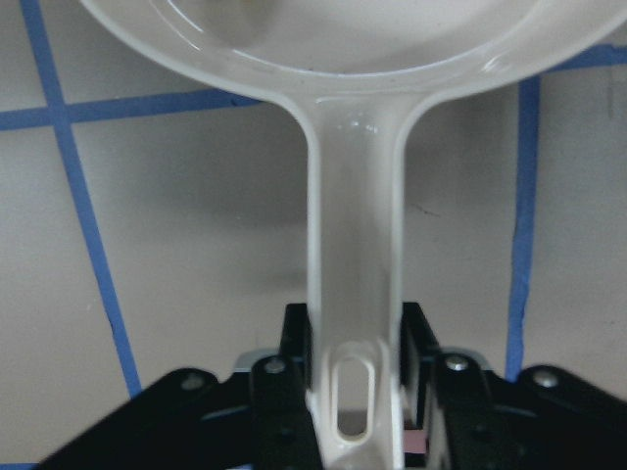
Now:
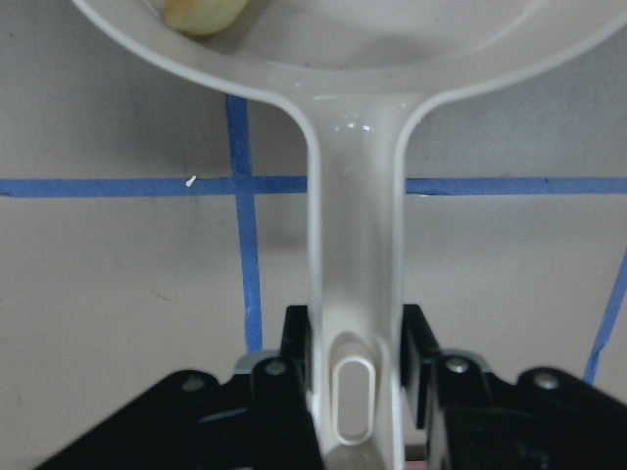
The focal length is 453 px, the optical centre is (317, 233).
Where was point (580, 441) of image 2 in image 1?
on the gripper
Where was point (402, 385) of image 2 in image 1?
moved
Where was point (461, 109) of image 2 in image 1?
out of view
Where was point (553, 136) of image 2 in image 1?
out of view
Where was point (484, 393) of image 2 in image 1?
on the gripper
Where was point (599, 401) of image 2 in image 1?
on the gripper
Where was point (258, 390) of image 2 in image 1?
on the gripper
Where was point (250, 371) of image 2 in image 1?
on the gripper
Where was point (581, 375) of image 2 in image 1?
out of view
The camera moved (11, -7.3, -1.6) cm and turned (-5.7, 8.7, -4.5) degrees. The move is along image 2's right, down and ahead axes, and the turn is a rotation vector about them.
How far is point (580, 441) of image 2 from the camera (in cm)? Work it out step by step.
In image 1: it moves with the camera, so can't triangulate
Estimated depth ≈ 8.9 cm
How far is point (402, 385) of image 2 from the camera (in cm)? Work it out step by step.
In image 1: it moved, so can't triangulate
Estimated depth ≈ 14.4 cm
